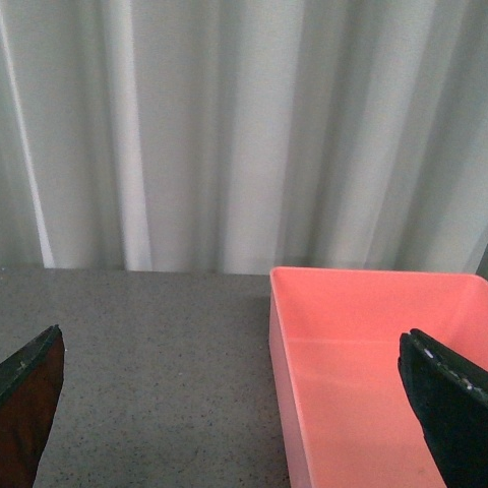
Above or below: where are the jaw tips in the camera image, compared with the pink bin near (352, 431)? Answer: above
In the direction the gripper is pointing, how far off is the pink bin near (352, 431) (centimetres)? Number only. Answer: 18.9
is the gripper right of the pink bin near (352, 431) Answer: no
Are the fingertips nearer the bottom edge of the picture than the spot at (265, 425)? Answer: no
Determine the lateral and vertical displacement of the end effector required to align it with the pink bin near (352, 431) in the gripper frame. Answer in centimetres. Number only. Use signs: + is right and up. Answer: [15.7, -30.1]
